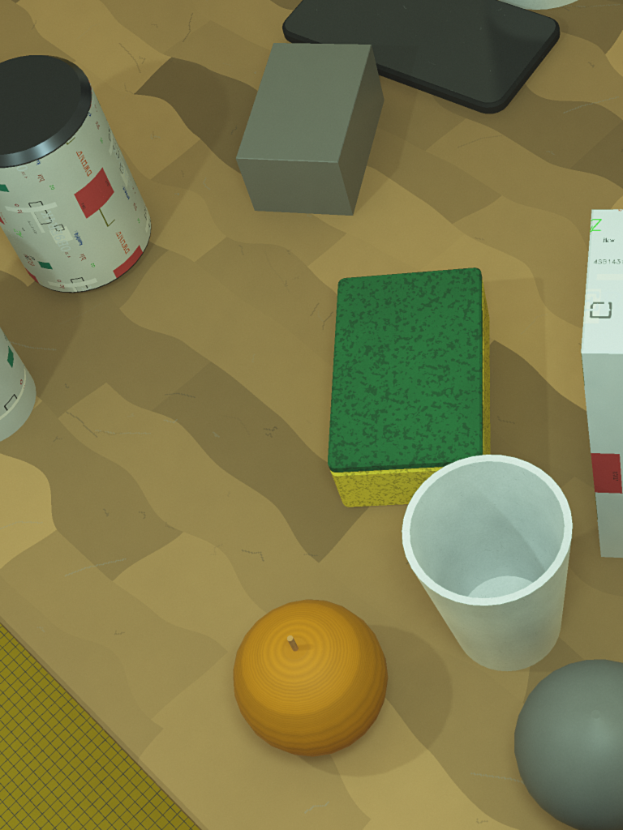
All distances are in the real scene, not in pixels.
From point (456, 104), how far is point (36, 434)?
0.292m

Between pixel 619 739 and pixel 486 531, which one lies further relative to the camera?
pixel 486 531

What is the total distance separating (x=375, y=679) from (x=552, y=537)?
0.305ft

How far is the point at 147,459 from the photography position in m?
0.753

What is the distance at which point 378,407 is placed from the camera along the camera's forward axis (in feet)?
2.276

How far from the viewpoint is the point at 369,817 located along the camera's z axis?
0.633 meters

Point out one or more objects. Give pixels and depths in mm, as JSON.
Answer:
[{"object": "cup", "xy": [492, 554], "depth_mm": 661}, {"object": "block", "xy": [311, 128], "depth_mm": 790}]

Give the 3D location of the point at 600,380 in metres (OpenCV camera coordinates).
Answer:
(0.105, -0.013, 0.555)

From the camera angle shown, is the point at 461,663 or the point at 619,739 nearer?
the point at 619,739

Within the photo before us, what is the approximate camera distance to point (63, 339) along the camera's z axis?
804 millimetres

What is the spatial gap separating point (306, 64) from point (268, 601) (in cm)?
29.9

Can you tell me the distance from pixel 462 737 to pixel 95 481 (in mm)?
227

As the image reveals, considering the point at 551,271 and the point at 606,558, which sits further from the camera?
the point at 551,271

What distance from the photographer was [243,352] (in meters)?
0.775

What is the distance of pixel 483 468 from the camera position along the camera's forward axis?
2.017 ft

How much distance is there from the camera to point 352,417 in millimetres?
694

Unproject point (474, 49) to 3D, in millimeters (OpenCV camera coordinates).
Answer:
(90, -203, 845)

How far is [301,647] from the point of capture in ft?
2.017
